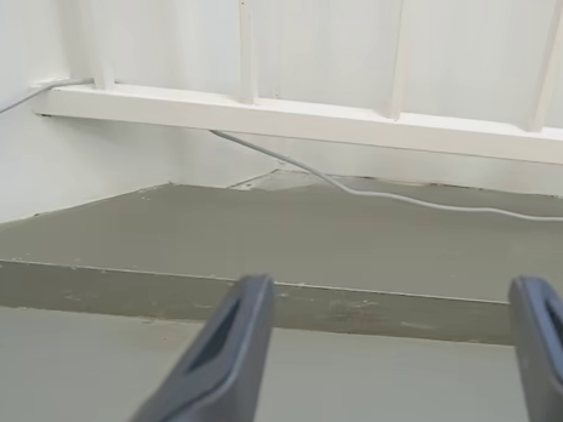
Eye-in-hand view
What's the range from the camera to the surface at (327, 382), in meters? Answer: approx. 0.734 m
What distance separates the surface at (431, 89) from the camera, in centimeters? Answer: approx. 102.9 cm
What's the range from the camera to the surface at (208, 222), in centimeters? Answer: approx. 92.0 cm
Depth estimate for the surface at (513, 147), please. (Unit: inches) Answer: approx. 30.6 in
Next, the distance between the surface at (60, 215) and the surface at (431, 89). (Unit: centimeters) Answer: approx. 63.7 cm
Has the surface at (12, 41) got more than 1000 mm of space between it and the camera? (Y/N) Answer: N
